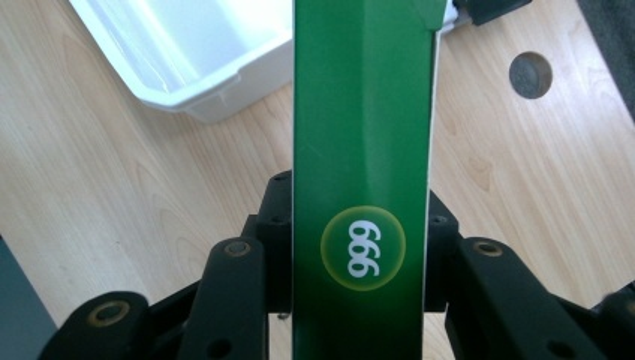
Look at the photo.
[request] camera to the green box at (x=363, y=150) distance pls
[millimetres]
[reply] 67
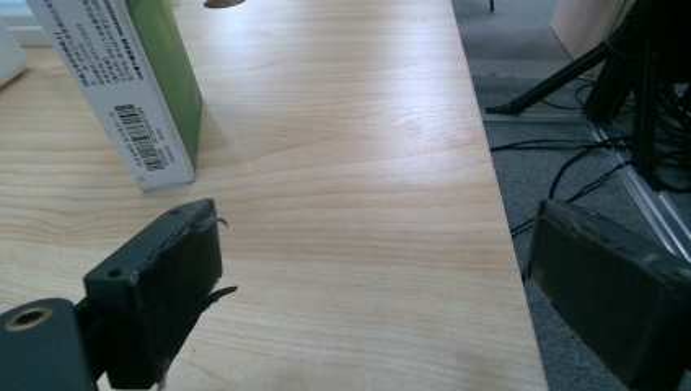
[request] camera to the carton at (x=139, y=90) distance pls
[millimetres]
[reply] 149
